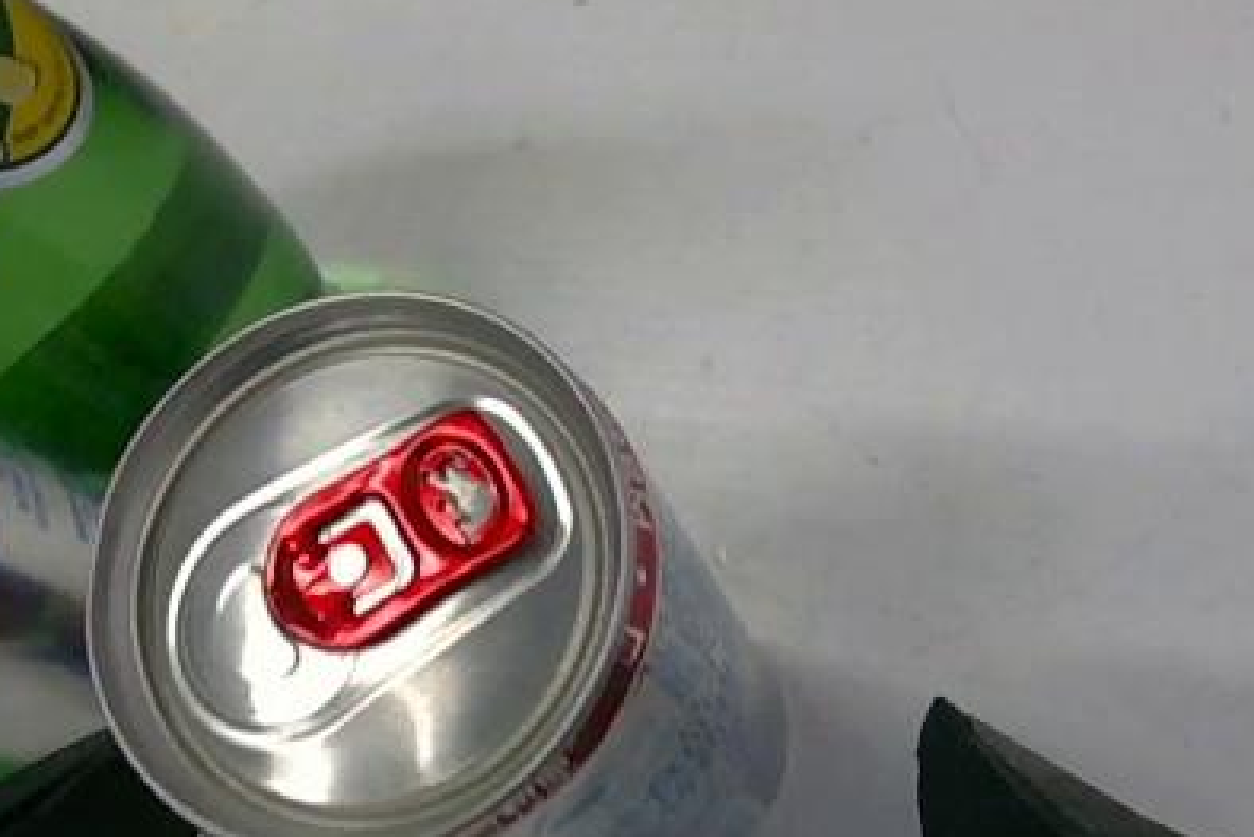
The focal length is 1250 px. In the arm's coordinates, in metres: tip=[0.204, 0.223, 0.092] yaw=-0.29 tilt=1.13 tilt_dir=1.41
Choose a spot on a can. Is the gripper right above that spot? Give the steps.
Can: pixel (415, 625)
Spot straight below the gripper: (554, 743)
Gap right in the picture: about 0.002 m
Gap up in the picture: about 0.005 m
Picture right, in the arm's axes = (cos(yaw), sin(yaw)) = (cos(-0.29), sin(-0.29)) = (0.958, -0.286)
Picture up, in the arm's axes = (-sin(yaw), cos(yaw)) = (0.286, 0.958)
Move = gap right * picture right + gap up * picture up = 0.002 * (0.958, -0.286) + 0.005 * (0.286, 0.958) = (0.003, 0.004) m
New position = tip + move = (0.204, 0.223) + (0.003, 0.004) = (0.207, 0.227) m
Distance to move = sqrt(0.003^2 + 0.004^2) = 0.005 m
Lined up (within 0.02 m)? 0.005 < 0.02, so yes
